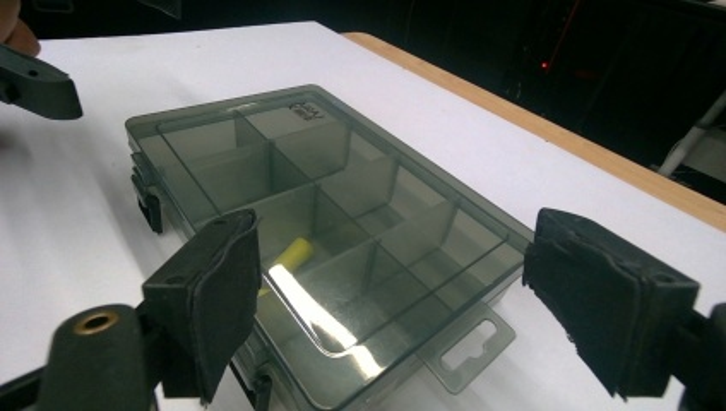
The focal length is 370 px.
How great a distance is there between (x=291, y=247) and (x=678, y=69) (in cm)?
189.1

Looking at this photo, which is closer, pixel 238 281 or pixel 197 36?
pixel 238 281

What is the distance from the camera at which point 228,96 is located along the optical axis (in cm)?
34.9

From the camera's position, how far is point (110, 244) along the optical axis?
201 millimetres

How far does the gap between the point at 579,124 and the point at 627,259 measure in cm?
158.5

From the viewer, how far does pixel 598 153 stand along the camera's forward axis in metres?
0.406

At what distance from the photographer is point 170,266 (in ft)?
0.219

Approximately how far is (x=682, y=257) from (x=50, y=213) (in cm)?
40.5

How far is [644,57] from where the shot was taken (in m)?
1.493

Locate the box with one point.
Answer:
[343,206]

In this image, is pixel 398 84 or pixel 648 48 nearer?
pixel 398 84

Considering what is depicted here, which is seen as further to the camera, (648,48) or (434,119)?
(648,48)

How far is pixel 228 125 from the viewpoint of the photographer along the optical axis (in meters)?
0.251

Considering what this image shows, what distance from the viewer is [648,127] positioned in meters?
1.593

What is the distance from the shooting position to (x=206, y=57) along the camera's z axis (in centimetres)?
41.0

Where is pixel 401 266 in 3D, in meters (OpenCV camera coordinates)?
(0.018, 0.026, 0.164)

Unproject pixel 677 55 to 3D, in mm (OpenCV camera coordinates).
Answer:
(1235, -591, 1445)

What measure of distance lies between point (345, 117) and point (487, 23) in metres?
1.343
